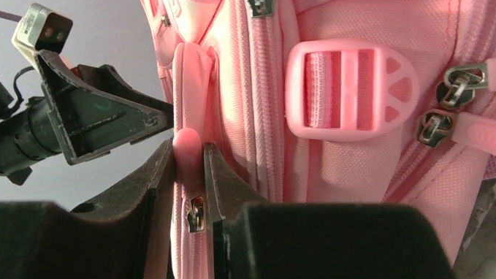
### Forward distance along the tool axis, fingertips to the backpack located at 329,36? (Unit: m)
0.012 m

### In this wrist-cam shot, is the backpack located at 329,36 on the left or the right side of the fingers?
right

